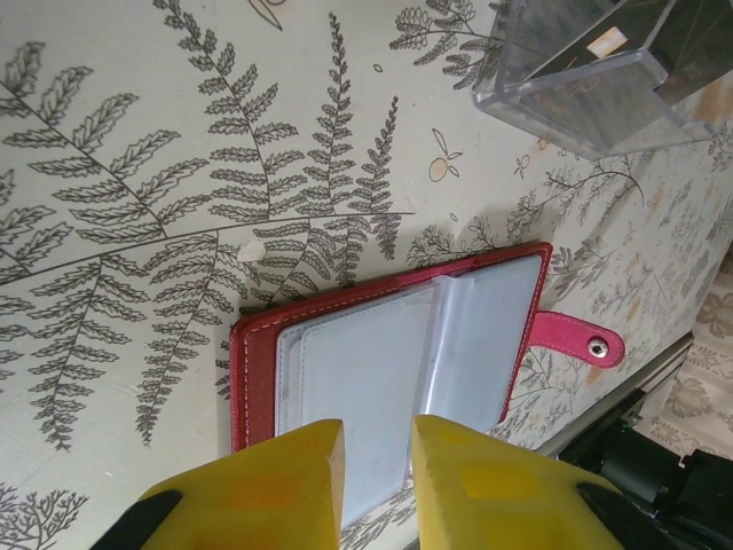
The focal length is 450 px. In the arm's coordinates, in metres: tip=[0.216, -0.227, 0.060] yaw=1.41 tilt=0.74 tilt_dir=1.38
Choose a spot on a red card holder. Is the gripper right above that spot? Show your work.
Red card holder: at (589, 343)
Where the gripper would land: (279, 356)
Error right in the picture ≈ 0.160 m
Error up in the picture ≈ -0.063 m (as if seen from straight overhead; perspective puts the point's pixel above the landing spot)
Picture right, in the arm's axes = (cos(yaw), sin(yaw)) = (cos(1.41), sin(1.41)) = (0.160, 0.987)
Picture up, in the arm's axes = (-sin(yaw), cos(yaw)) = (-0.987, 0.160)
Move = error right × picture right + error up × picture up = 0.160 × (0.160, 0.987) + (-0.063) × (-0.987, 0.160) = (0.088, 0.148) m
Target = tip + move = (0.216, -0.227) + (0.088, 0.148) = (0.304, -0.079) m
Distance to move = √(0.088² + 0.148²) = 0.172 m
Lined up (within 0.02 m)? 0.172 ≥ 0.02, so no
